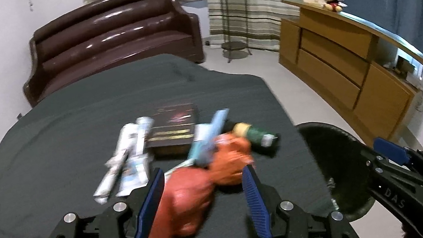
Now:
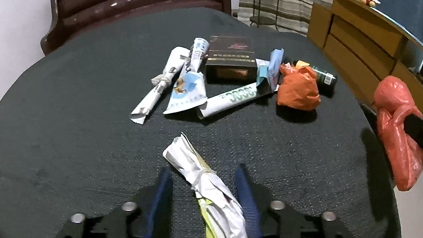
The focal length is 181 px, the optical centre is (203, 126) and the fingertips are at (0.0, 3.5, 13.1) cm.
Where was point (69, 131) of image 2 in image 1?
[50, 205]
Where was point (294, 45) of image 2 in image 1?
[243, 97]
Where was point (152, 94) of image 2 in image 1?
[108, 177]
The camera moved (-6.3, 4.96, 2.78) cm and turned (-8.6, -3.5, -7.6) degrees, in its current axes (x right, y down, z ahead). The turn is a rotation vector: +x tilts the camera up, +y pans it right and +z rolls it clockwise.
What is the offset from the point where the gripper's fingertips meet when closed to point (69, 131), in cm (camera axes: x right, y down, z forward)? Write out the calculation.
Same point in image 1: (50, 205)
Lens distortion: too large to triangulate
Depth ≈ 15.8 cm
Right of the camera ≈ -14.5 cm
Down from the camera ≈ 0.5 cm
Offset = (right, down, depth) − fingertips = (-14.5, 0.5, 15.8) − (0.0, 3.5, 13.1) = (-14.5, -3.0, 2.7) cm
Between the fingers? no
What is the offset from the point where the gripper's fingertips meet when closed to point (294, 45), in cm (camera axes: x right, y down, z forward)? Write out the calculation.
Same point in image 1: (243, 97)
Lens distortion: too large to triangulate
Depth ≈ 24.8 cm
Right of the camera ≈ 15.0 cm
Down from the camera ≈ -13.2 cm
Offset = (right, down, depth) − fingertips = (15.0, -13.2, 24.8) − (0.0, 3.5, 13.1) = (15.0, -16.7, 11.7) cm
Between the fingers? no
